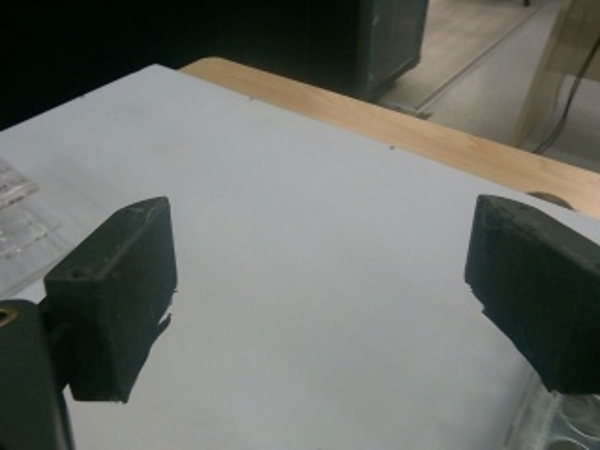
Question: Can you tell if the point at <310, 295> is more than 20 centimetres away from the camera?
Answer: Yes

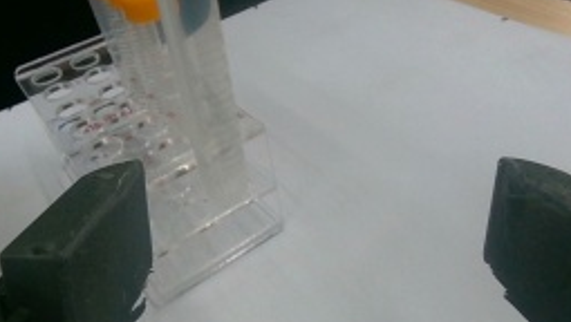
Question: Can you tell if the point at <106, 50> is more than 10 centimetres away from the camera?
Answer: Yes

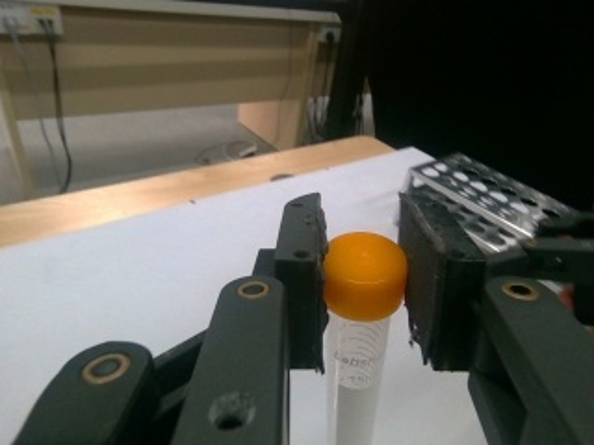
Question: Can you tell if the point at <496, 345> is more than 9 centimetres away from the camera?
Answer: No

